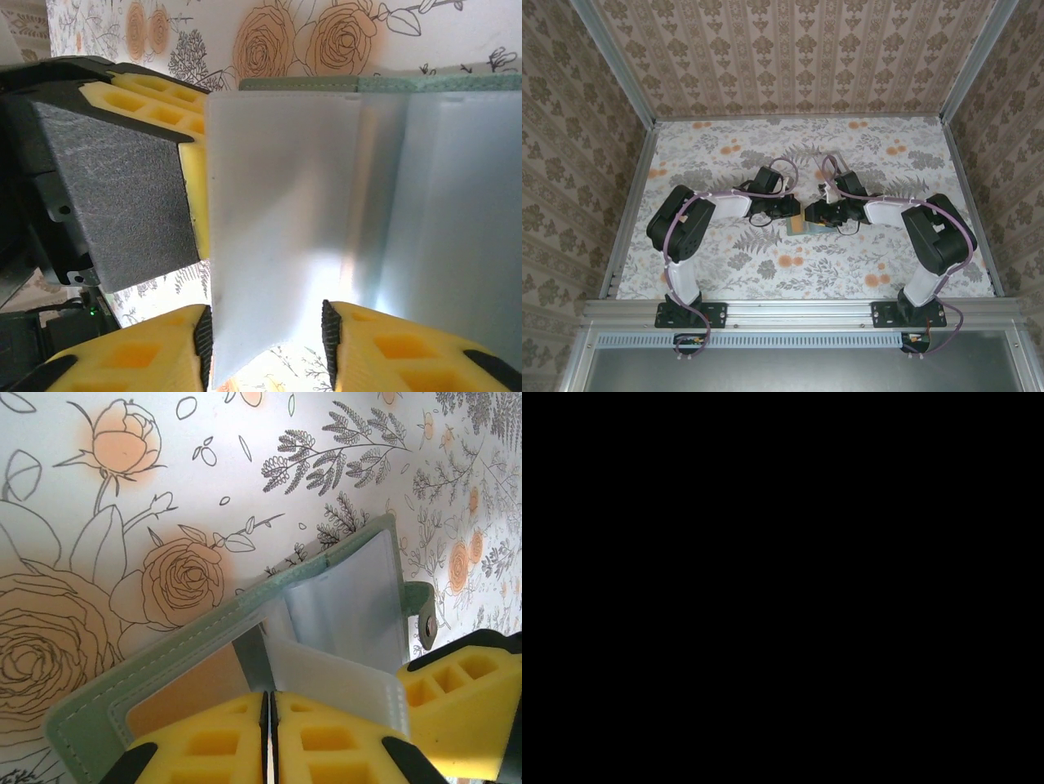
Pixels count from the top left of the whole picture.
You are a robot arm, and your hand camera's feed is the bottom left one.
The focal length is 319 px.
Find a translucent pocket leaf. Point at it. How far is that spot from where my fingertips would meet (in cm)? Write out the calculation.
Where the fingertips would meet: at (269, 705), depth ≈ 9.4 cm
Translucent pocket leaf: at (342, 677), depth ≈ 8.9 cm
Ahead = object depth − fingertip depth = 8.9 − 9.4 = -0.5 cm
Right of the fingertips ≈ 2.0 cm
Down from the fingertips ≈ -0.9 cm
Distance = √(ahead² + right² + down²) = √((-0.5)² + 2.0² + (-0.9)²) = 2.2 cm
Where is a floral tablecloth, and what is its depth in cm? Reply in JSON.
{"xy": [122, 515], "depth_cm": 8.0}
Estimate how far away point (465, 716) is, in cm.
11.0
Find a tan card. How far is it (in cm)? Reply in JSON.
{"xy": [192, 690], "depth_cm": 9.0}
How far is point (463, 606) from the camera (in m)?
0.25
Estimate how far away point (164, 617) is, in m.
0.09
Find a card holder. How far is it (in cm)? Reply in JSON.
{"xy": [163, 665], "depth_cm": 8.5}
